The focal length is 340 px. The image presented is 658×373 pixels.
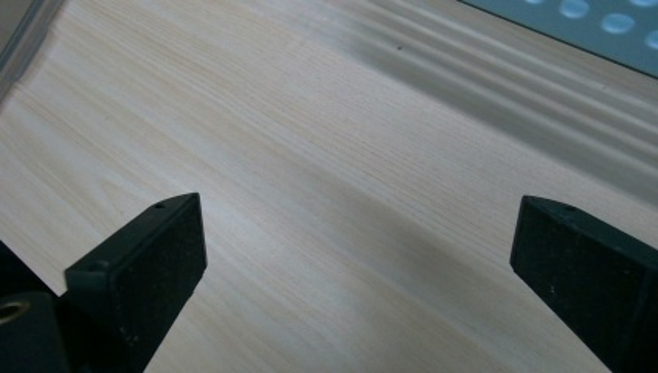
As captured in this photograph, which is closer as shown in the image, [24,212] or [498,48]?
[498,48]

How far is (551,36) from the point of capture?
143mm

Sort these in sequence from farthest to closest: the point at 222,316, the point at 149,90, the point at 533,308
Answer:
the point at 149,90, the point at 222,316, the point at 533,308

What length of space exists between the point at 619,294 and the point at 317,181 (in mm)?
116

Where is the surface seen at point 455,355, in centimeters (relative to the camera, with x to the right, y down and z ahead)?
(5.2, 6.9, 13.7)

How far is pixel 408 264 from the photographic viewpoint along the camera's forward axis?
5.73 inches

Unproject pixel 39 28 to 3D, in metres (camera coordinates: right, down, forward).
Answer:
(-0.188, -0.102, 0.218)

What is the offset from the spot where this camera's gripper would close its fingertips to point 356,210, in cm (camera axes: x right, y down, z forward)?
(0.4, 0.5, 4.2)

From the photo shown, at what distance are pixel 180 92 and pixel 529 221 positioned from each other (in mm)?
177

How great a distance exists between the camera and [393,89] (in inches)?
6.22

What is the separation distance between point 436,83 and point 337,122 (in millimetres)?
49

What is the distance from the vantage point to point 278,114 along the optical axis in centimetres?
17.0

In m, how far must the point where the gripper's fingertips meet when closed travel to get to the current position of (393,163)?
0.049

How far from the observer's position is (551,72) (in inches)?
5.64

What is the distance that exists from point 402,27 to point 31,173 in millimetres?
229

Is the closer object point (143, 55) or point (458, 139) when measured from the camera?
point (458, 139)

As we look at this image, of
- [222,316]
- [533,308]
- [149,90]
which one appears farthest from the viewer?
[149,90]

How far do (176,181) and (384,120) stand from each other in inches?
4.42

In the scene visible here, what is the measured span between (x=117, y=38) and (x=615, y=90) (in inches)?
10.17

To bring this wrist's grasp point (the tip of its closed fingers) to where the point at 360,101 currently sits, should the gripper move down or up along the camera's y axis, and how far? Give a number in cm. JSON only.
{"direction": "up", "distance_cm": 4.7}

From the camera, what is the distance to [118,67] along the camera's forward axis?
19.8 cm

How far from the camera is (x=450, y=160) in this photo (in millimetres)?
148

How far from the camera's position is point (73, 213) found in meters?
0.191

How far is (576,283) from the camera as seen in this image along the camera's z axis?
0.242 feet

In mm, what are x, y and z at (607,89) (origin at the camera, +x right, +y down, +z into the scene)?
(114, -40, 137)

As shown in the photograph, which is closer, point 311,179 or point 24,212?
point 311,179

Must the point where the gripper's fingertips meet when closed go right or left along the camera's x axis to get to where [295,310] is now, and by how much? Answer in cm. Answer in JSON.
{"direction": "left", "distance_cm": 2.4}
